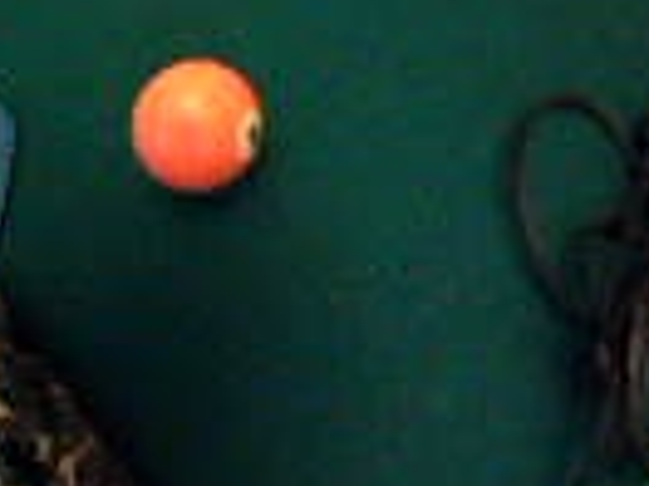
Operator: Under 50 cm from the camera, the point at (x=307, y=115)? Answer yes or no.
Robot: yes
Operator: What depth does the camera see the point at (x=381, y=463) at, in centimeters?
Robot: 17.1
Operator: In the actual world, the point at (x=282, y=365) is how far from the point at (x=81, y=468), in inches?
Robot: 4.0
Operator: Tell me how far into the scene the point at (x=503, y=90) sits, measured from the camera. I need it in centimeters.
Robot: 20.7
